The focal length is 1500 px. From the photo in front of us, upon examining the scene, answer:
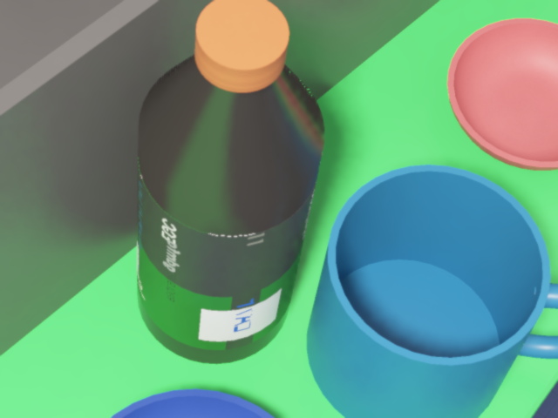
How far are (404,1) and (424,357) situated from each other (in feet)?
0.696

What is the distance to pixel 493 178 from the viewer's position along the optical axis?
692 mm

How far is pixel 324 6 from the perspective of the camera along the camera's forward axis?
0.632m

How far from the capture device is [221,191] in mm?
513

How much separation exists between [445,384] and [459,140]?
0.164m

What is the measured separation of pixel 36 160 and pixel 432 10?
27.6 centimetres

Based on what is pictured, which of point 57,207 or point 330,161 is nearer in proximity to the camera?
point 57,207

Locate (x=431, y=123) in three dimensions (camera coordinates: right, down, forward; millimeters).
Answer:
(72, -40, 704)

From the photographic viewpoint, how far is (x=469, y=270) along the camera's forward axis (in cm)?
64.9

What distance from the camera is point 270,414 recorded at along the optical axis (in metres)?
0.626

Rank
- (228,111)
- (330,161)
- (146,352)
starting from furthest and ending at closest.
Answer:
(330,161) → (146,352) → (228,111)

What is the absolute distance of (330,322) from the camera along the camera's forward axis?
0.584m

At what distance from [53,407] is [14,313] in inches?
1.74

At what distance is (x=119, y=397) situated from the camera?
2.047 feet

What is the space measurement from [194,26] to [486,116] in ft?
0.660

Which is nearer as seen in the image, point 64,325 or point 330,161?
point 64,325

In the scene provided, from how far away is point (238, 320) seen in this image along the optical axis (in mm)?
598

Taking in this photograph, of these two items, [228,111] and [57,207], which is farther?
[57,207]

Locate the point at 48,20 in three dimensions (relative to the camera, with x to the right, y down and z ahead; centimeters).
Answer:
(-11.0, -9.0, 71.0)

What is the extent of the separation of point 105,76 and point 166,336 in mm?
143

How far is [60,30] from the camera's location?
0.708m

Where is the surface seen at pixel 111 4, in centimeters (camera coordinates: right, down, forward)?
(-8.1, -9.8, 71.8)

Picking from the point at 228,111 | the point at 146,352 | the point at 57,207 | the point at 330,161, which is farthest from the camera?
the point at 330,161
